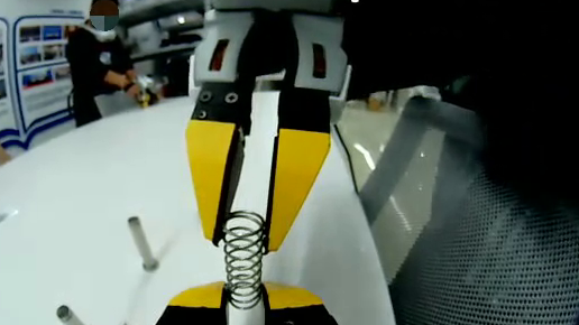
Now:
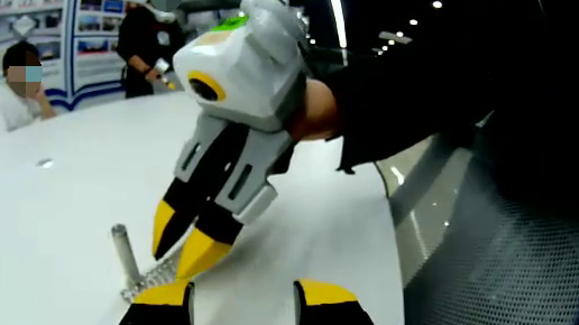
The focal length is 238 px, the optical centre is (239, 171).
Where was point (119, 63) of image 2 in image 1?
[65, 90]
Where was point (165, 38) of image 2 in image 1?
[107, 58]
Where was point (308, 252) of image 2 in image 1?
[278, 283]
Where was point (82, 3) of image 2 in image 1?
[21, 35]
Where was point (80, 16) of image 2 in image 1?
[20, 49]
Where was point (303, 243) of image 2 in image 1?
[271, 272]
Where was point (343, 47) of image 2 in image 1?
hidden
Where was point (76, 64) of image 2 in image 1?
[23, 99]
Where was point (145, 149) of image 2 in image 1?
[93, 187]
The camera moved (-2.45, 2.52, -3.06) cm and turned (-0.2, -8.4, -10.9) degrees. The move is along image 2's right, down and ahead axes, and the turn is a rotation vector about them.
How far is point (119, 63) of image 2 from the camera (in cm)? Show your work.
In image 1: (65, 90)
Lens distortion: too large to triangulate
Depth by eye ≈ 215.6 cm
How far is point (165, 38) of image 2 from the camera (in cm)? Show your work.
In image 1: (107, 58)
Lens distortion: too large to triangulate
Depth by eye ≈ 142.0 cm
